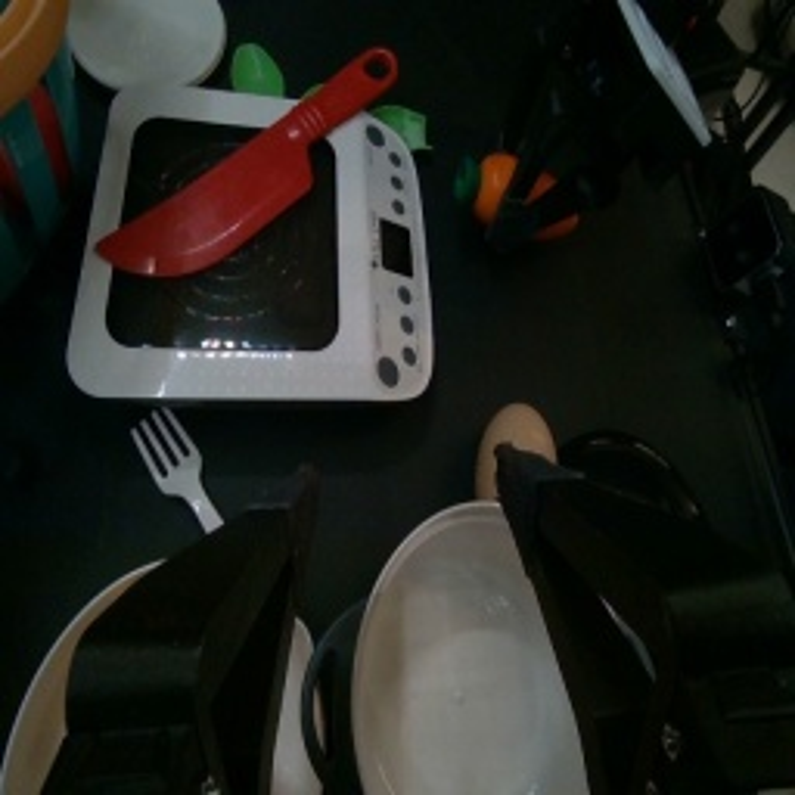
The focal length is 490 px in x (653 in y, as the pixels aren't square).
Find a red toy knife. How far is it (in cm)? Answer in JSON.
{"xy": [231, 203], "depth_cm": 26.0}
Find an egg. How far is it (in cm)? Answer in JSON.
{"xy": [520, 427], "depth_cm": 26.1}
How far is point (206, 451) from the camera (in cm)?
25.5
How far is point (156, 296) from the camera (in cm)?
23.9
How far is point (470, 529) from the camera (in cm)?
22.3
